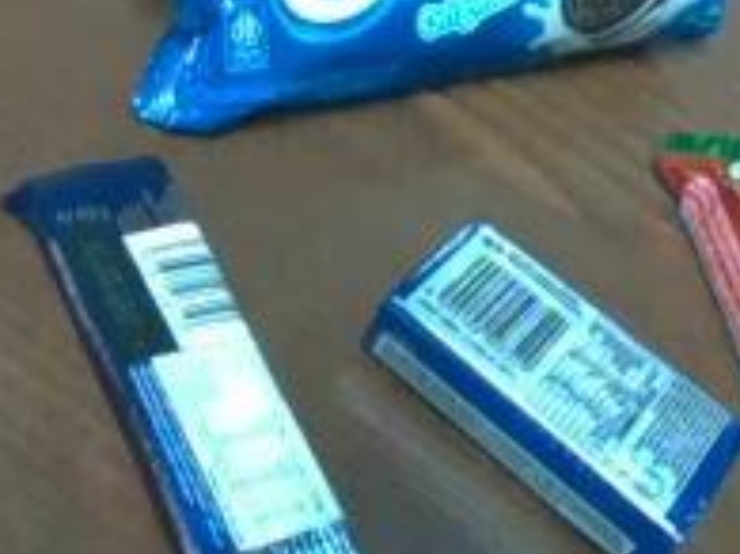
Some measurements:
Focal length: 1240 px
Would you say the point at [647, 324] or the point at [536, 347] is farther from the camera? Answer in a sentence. Between the point at [647, 324] and the point at [536, 347], the more distant from the lens is the point at [647, 324].
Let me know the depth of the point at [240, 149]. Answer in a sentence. In this image, the depth of the point at [240, 149] is roughly 30 cm.
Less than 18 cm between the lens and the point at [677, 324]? No.
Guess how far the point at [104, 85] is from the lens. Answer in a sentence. The image puts the point at [104, 85] at a depth of 30 cm.
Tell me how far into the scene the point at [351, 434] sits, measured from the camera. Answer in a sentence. Along the camera's viewing axis, the point at [351, 434] is 26 cm out.
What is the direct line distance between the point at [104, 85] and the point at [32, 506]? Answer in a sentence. Measured point to point, the point at [104, 85] and the point at [32, 506] are 11 cm apart.
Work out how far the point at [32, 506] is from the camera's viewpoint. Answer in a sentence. Along the camera's viewing axis, the point at [32, 506] is 23 cm out.
